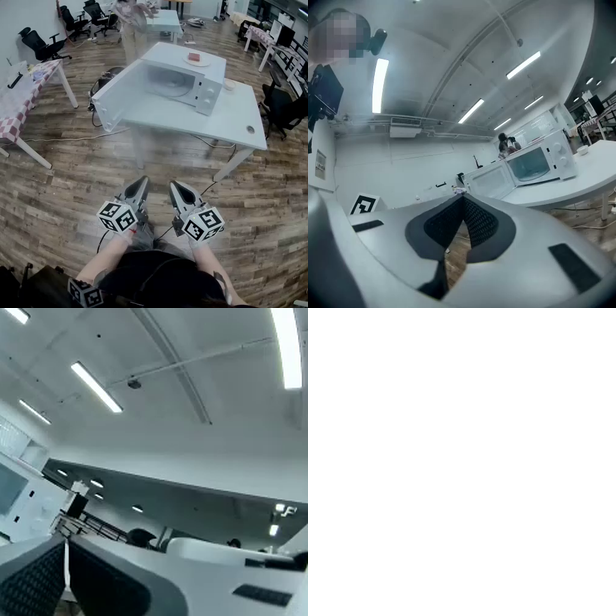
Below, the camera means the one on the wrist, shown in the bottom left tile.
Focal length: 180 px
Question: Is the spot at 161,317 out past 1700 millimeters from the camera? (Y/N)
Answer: Y

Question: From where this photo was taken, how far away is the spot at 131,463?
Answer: 400.5 centimeters

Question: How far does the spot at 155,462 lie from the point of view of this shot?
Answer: 383.0 centimeters

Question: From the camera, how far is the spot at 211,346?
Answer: 246.1 centimeters

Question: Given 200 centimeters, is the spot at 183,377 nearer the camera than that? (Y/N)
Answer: N

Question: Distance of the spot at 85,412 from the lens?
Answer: 464.0 centimeters

